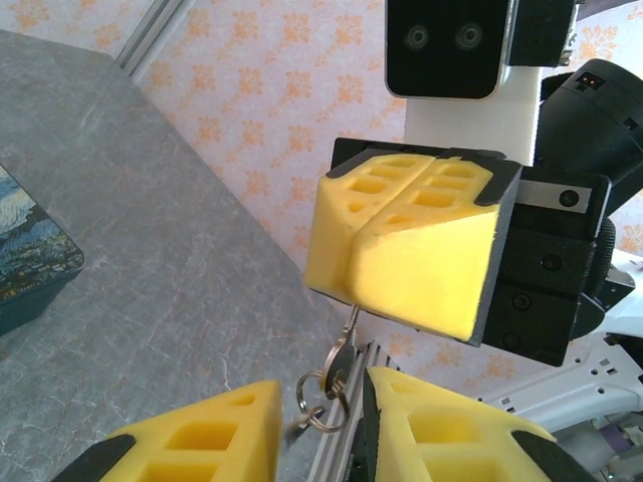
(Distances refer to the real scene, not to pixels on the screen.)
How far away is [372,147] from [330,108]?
575 mm

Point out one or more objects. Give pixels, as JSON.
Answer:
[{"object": "dangling key", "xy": [346, 341]}]

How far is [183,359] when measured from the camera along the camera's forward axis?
420 millimetres

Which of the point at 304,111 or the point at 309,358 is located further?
the point at 304,111

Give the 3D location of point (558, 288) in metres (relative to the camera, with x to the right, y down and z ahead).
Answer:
(0.083, 0.016, 0.135)

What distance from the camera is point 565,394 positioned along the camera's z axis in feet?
1.29

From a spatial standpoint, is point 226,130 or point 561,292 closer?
point 561,292

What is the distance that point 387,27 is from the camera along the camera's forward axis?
0.14 metres

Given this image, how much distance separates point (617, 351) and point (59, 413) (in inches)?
20.06

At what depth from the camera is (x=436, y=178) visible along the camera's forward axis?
0.11m

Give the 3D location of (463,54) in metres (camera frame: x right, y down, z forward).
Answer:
(0.051, -0.065, 0.136)

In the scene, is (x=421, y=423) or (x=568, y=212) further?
(x=568, y=212)

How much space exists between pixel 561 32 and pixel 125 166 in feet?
1.82

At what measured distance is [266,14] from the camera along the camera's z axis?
0.69 m

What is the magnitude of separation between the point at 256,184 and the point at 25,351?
51.9cm

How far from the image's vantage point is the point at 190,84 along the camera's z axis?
0.76m

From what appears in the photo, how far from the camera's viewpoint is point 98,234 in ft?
1.45

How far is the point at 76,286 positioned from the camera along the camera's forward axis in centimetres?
38.1
